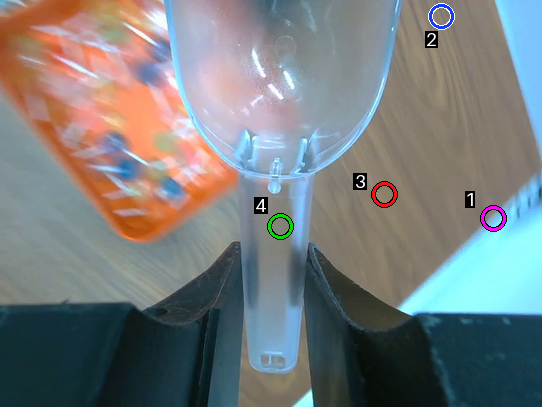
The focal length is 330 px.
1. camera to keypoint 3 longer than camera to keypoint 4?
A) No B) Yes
B) Yes
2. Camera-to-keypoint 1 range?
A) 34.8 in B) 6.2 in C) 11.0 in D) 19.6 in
D) 19.6 in
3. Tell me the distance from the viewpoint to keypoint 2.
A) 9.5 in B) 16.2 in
B) 16.2 in
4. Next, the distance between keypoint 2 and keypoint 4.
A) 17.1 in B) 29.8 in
A) 17.1 in
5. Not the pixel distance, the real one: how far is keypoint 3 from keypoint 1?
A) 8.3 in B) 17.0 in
A) 8.3 in
